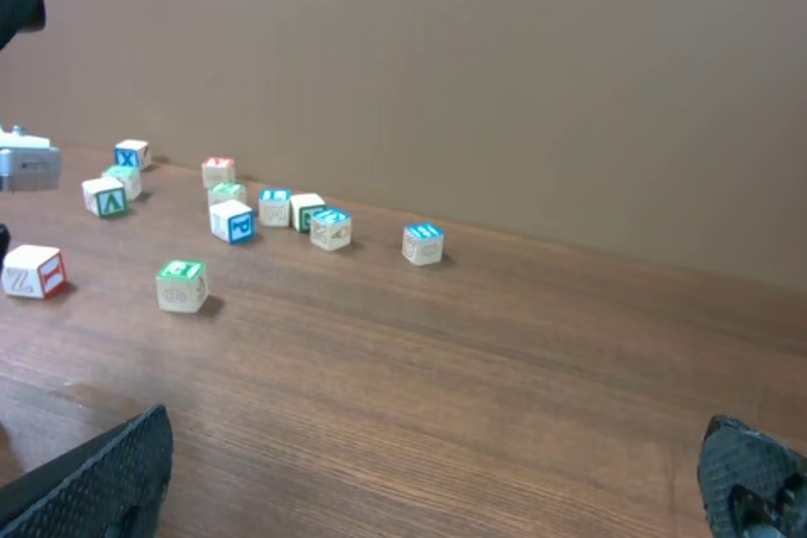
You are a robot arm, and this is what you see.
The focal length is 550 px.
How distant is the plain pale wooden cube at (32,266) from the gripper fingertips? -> It measures 447mm.
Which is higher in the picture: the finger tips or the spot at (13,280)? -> The spot at (13,280) is higher in the picture.
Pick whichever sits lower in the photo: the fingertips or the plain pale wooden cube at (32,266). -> The fingertips are lower in the photo.
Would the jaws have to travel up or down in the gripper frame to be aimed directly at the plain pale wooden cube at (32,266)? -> You'd move down.
